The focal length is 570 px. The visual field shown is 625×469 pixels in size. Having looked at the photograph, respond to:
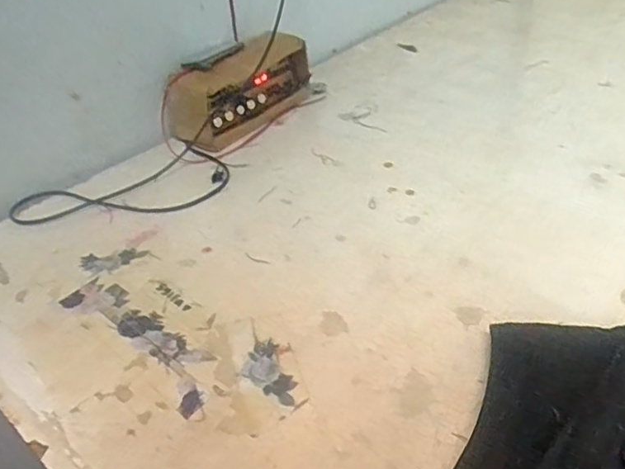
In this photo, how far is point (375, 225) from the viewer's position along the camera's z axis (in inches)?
21.36

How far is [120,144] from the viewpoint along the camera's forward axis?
2.242 ft

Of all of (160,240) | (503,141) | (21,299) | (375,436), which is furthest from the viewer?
(503,141)

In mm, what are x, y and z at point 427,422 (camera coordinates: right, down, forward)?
(75, 123, 372)

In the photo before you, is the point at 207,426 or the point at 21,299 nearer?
the point at 207,426

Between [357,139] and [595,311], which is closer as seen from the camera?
[595,311]

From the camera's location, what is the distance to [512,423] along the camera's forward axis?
337 millimetres

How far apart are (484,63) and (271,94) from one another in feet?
1.009

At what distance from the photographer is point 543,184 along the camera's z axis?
570mm

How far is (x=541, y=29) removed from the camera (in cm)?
87.7

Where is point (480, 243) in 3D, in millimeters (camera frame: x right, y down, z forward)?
(150, 8, 507)

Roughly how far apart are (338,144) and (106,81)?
0.875ft

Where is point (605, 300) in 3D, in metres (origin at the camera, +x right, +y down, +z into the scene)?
(0.228, 0.051, 0.441)

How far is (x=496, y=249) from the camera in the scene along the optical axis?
1.639ft

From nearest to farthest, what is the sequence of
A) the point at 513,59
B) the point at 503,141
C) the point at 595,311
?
1. the point at 595,311
2. the point at 503,141
3. the point at 513,59

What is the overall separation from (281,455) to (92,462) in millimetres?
124

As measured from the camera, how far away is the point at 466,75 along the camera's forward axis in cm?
77.6

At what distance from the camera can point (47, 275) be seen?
524 mm

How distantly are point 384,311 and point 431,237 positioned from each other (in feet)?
0.338

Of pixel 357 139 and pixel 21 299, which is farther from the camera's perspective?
pixel 357 139

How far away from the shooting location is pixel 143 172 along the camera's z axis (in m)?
0.635

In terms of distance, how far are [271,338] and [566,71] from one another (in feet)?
1.853

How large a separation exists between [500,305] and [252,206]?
10.29 inches
